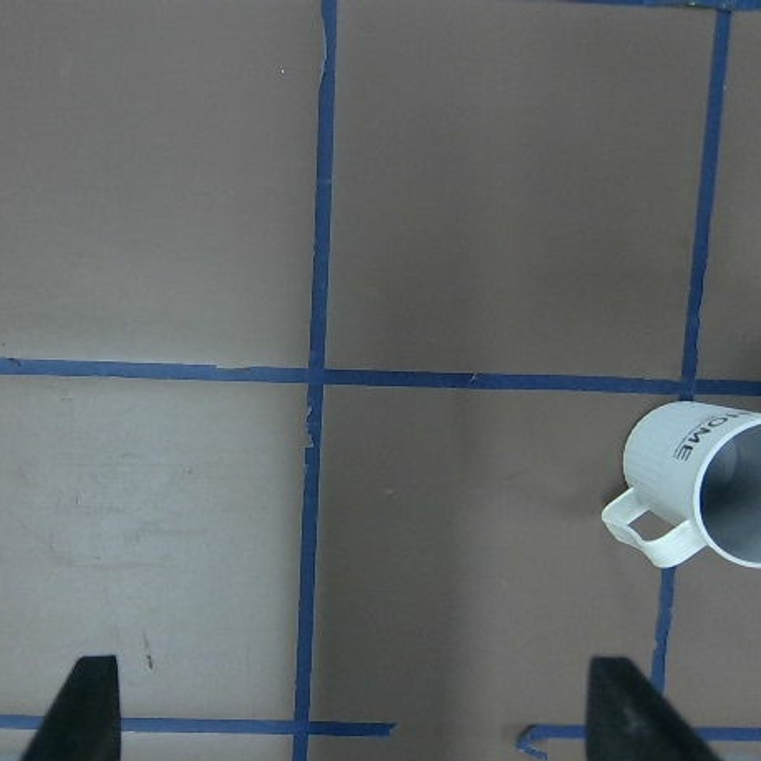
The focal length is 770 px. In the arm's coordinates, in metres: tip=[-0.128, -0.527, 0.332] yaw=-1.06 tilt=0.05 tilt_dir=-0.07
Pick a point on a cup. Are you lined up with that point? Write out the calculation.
Cup: pixel (727, 473)
Where the gripper would land: (297, 453)
Error right in the picture ≈ 0.280 m
Error up in the picture ≈ -0.019 m
Picture right, in the arm's axes = (cos(yaw), sin(yaw)) = (cos(-1.06), sin(-1.06)) = (0.489, -0.872)
Picture up, in the arm's axes = (-sin(yaw), cos(yaw)) = (0.872, 0.489)
Move = error right · picture right + error up · picture up = 0.280 · (0.489, -0.872) + (-0.019) · (0.872, 0.489) = (0.120, -0.253) m
Target = tip + move = (-0.128, -0.527) + (0.120, -0.253) = (-0.008, -0.780) m
Distance to move = √(0.120² + (-0.253)²) = 0.280 m
Lined up (within 0.02 m)? 0.280 ≥ 0.02, so no
